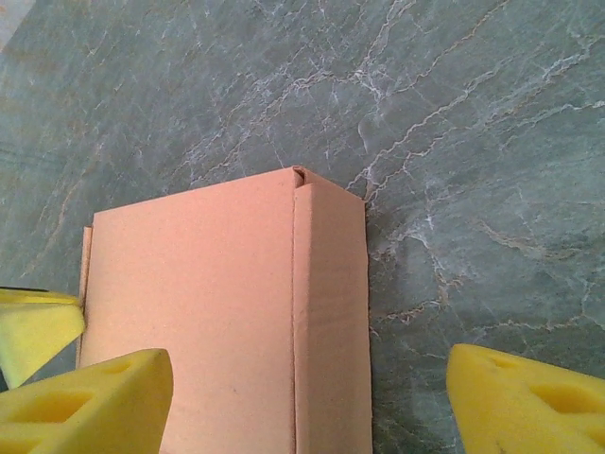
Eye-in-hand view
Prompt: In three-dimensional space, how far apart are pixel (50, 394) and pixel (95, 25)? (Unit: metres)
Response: 0.354 metres

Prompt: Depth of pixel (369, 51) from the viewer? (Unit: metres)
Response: 0.157 metres

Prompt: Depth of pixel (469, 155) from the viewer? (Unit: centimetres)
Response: 12.9 centimetres

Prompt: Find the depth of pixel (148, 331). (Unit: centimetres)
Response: 15.7 centimetres

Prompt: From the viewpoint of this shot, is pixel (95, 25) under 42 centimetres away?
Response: yes

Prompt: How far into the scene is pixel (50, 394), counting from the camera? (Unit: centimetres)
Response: 7.0 centimetres

